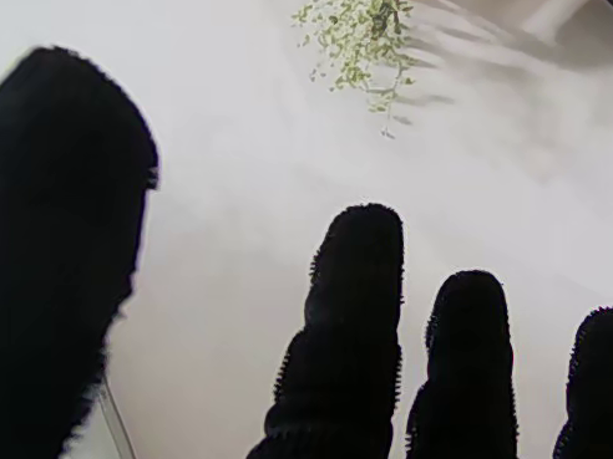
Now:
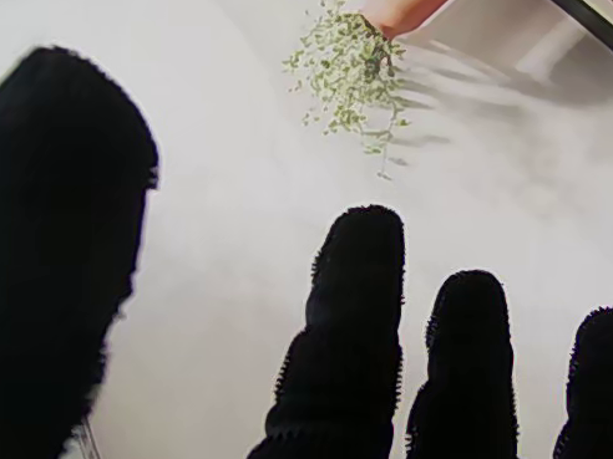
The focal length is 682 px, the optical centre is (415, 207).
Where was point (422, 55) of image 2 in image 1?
[430, 13]
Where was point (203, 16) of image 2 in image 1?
out of view
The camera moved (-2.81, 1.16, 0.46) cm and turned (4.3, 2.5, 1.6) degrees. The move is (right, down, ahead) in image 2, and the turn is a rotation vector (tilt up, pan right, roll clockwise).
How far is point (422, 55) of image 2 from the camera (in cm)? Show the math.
In image 1: (430, 13)
Lens distortion: small
With the camera's turn undone = (430, 13) rotated by (-4.3, -2.5, -1.6) degrees = (396, 67)
Disparity in x = 396 - 422 = -26 px
Pixels from centre = 396 - 415 = -19 px
Depth = (focal length * move right - pixels from centre * move ahead) / disparity = (682 * (-2.81) - (-19) * 0.46) / (-26) = (-1916.42 - (-8.74)) / (-26) = -1907.68 / (-26) = 73.4 cm
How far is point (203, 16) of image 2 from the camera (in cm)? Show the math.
In image 1: out of view, so can't triangulate
Depth by eye: about 84.5 cm
